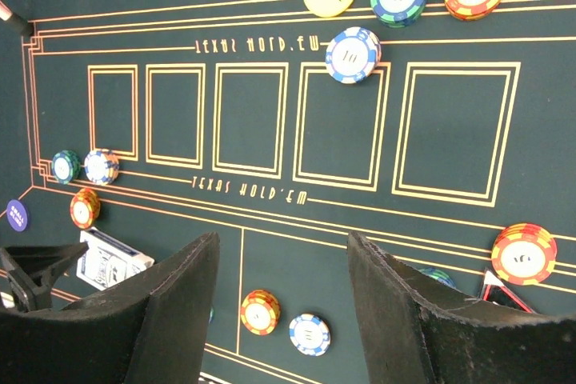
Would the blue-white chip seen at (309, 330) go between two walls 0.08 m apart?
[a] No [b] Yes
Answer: b
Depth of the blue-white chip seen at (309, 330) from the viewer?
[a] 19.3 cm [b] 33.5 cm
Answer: b
